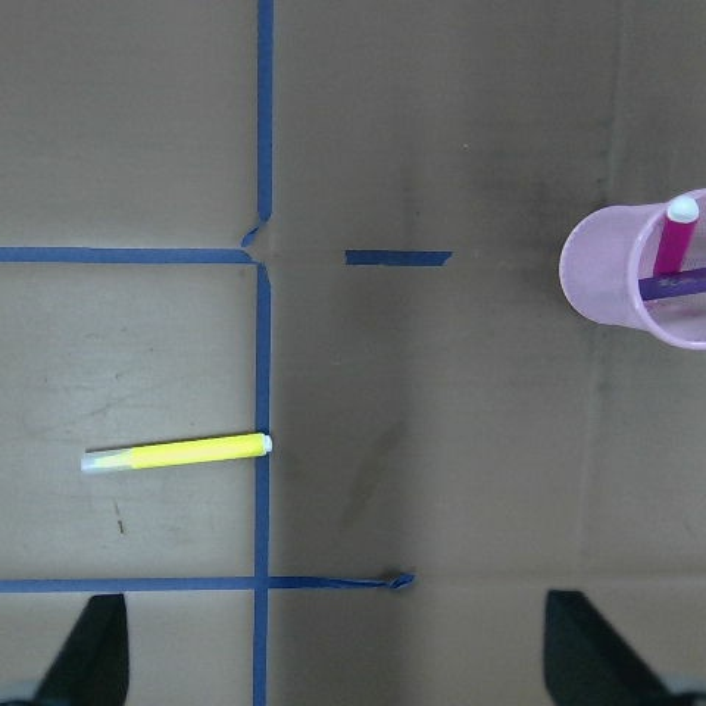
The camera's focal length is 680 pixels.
In the plane at right angles to the fingers, the tool must move to align with the pink pen at (683, 212) by 20 cm right and 11 cm up.
The gripper's remaining advance to be level with the pink pen at (683, 212) is 21 cm.
